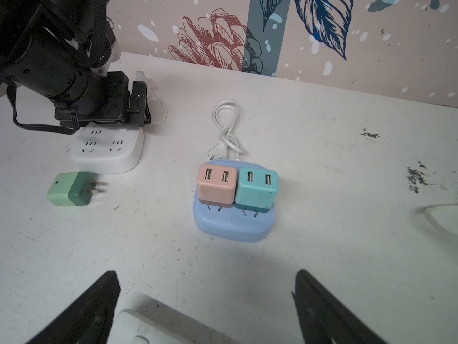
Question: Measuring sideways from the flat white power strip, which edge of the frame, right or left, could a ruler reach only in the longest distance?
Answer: Right

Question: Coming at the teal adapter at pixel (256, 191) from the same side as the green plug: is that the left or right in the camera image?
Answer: Left

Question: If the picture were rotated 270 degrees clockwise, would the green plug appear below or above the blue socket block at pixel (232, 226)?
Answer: Below

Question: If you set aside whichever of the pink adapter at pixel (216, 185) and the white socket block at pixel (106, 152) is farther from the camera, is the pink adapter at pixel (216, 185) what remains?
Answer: Yes

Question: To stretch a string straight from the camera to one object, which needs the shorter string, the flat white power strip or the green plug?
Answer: The flat white power strip

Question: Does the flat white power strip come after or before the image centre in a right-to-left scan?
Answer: After

